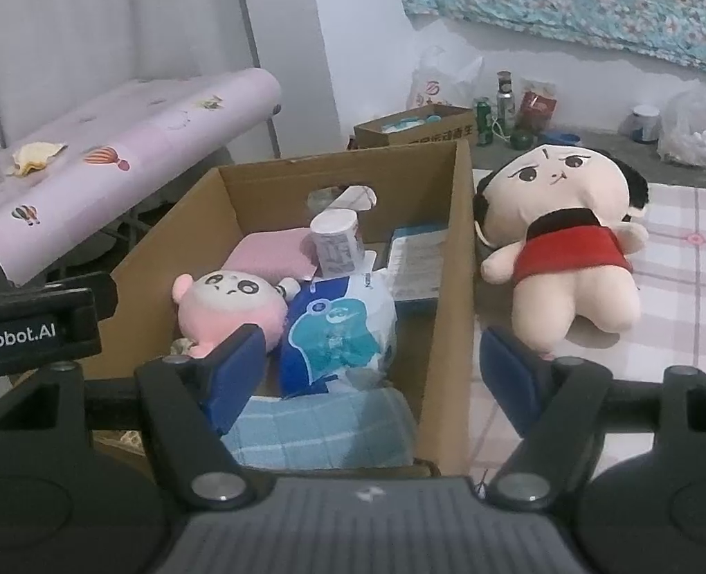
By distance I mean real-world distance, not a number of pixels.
The distance from the spot at (249, 412) to the spot at (270, 20) is 1.4 m.
Seen from the camera, the spot at (212, 195) lies at a depth of 0.6 m.
Of the two, the spot at (585, 129) and the spot at (270, 20), the farther is the spot at (585, 129).
